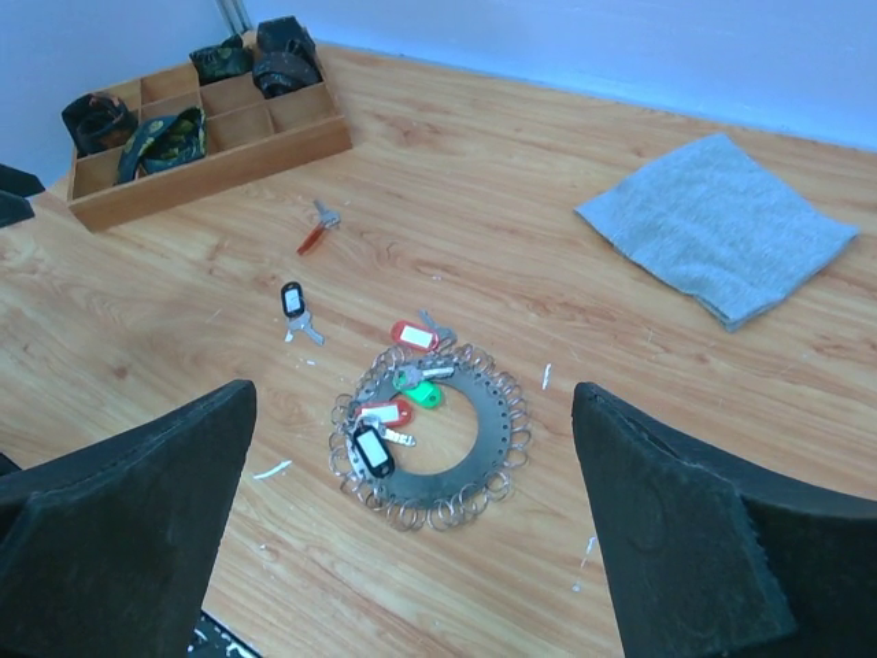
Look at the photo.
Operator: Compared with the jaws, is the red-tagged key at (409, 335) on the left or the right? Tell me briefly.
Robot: Left, I think.
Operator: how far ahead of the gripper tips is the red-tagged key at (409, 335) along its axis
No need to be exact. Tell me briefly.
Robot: 0.24 m forward.
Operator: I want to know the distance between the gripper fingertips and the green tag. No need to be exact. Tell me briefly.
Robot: Around 0.32 m, I'd say.
